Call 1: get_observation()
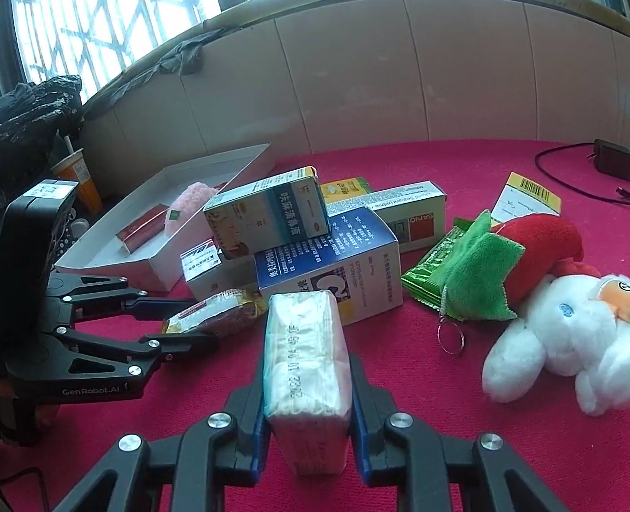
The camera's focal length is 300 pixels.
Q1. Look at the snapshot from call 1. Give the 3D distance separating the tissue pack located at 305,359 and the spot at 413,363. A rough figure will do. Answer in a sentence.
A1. The segment joining the tissue pack located at 305,359 and the spot at 413,363 has a length of 9 cm.

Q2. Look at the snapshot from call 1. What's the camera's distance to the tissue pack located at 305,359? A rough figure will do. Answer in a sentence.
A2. The image puts the tissue pack located at 305,359 at a depth of 9 cm.

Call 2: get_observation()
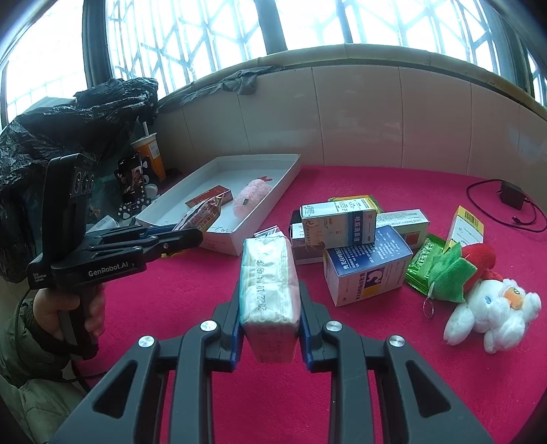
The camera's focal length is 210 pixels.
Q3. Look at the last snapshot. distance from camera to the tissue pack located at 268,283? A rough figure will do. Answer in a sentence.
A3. Looking through the camera, the tissue pack located at 268,283 is about 9 cm away.

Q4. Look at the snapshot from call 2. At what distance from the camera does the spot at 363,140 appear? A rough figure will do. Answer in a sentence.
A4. The range from the camera to the spot at 363,140 is 43 cm.

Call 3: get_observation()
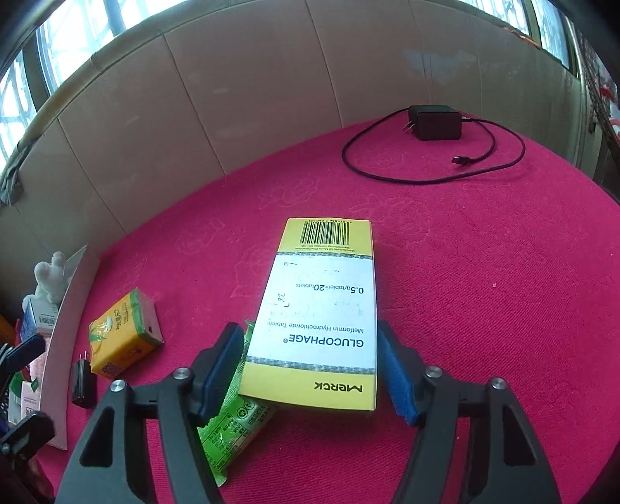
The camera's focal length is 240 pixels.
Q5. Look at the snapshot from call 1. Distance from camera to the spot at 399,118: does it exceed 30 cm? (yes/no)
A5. yes

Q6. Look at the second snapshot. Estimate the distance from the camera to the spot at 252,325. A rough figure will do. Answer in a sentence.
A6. The camera sees the spot at 252,325 at a depth of 8 cm.

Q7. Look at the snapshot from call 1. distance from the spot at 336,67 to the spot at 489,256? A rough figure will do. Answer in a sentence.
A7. The distance from the spot at 336,67 to the spot at 489,256 is 41 cm.

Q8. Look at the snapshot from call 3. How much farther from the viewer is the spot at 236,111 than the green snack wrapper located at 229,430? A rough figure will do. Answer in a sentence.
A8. The spot at 236,111 is farther from the camera than the green snack wrapper located at 229,430 by 18 cm.

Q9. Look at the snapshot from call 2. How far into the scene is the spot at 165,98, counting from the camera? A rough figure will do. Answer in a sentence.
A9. From the lens, the spot at 165,98 is about 52 cm away.

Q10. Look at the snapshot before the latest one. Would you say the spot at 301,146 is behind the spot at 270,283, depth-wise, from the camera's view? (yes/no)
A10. yes

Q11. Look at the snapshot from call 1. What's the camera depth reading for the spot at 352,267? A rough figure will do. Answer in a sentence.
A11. The estimated depth of the spot at 352,267 from the camera is 16 cm.

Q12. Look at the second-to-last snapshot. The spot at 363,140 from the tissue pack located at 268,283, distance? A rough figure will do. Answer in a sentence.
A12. The segment joining the spot at 363,140 and the tissue pack located at 268,283 has a length of 46 cm.

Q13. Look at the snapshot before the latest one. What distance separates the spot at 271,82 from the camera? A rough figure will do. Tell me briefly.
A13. The spot at 271,82 is at a depth of 41 cm.

